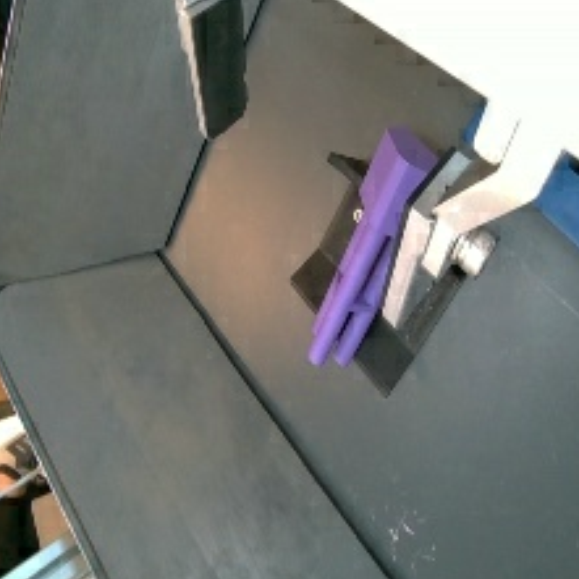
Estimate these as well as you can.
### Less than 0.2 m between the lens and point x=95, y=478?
No

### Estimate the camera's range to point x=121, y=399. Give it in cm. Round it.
Maybe 46 cm.

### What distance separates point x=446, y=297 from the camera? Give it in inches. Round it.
14 in, roughly.

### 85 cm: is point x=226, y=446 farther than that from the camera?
No

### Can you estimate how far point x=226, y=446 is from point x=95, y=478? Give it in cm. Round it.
I get 14 cm.

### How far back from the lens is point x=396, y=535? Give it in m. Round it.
Roughly 0.40 m.

